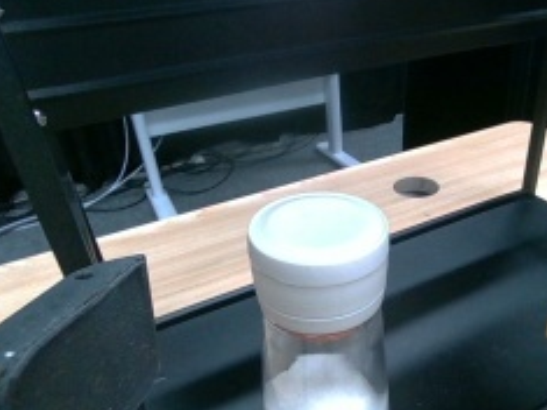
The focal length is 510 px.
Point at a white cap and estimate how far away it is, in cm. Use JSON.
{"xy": [320, 262], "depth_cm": 18.3}
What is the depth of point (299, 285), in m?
0.19
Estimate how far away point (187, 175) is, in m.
2.05
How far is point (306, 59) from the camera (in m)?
0.31
